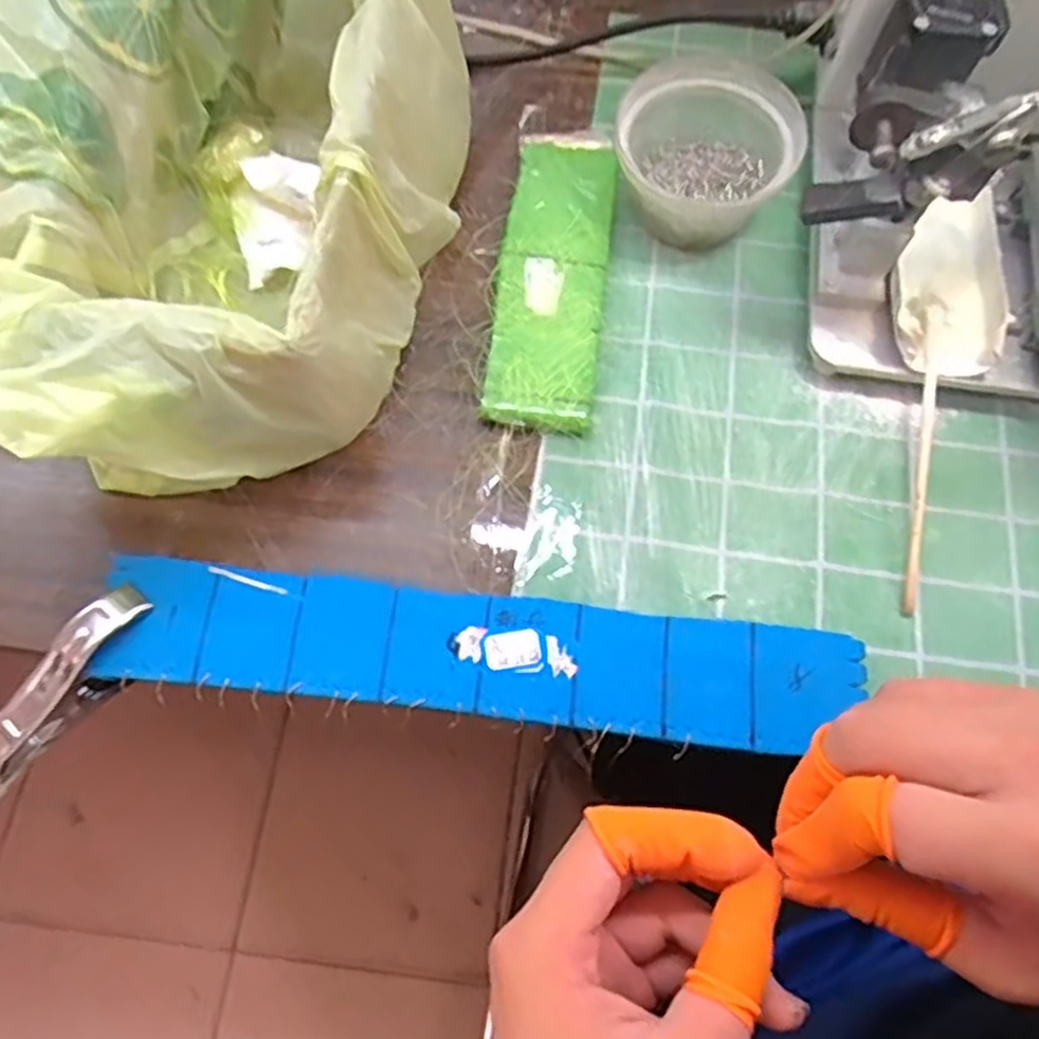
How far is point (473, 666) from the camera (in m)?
0.346
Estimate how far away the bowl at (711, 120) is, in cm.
42.9
